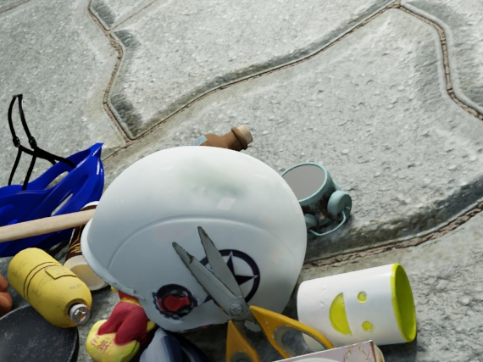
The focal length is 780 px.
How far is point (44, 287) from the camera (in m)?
1.016
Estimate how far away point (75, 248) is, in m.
1.107
